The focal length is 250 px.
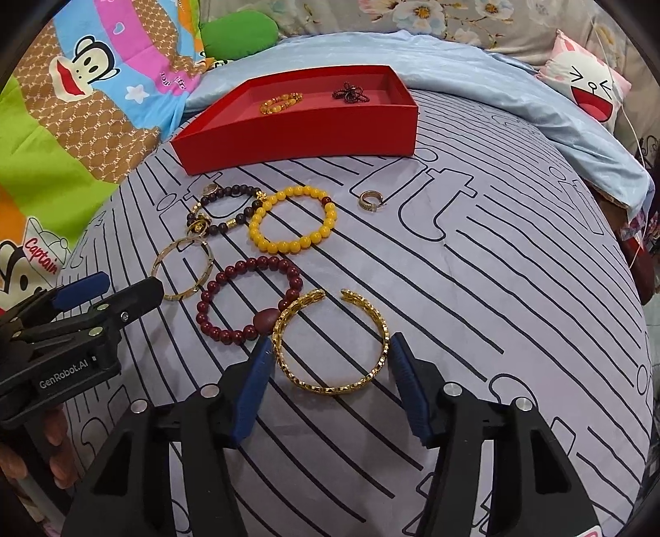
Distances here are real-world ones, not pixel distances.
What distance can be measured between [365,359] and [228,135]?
21.8 cm

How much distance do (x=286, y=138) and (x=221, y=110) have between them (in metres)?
0.173

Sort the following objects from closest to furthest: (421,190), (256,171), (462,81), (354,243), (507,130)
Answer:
(354,243), (421,190), (256,171), (507,130), (462,81)

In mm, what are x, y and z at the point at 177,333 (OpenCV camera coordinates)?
(-99, 35, 140)

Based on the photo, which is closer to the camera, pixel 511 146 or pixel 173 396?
pixel 173 396

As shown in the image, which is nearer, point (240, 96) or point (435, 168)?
point (435, 168)

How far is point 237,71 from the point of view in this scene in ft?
1.445

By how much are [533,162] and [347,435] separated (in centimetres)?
31.8

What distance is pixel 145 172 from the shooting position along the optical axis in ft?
0.897

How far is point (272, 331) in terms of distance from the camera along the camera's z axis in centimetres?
13.2

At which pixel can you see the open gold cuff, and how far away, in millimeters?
(332, 343), 129 millimeters

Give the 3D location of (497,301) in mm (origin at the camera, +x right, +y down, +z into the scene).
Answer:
(98, 14, 127)

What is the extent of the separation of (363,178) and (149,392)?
0.218 meters

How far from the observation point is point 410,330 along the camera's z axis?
127mm

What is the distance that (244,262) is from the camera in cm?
15.8

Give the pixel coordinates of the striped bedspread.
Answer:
[495, 289]

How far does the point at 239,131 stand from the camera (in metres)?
0.192

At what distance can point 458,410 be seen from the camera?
0.207 ft

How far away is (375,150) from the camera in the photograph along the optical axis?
0.672 ft
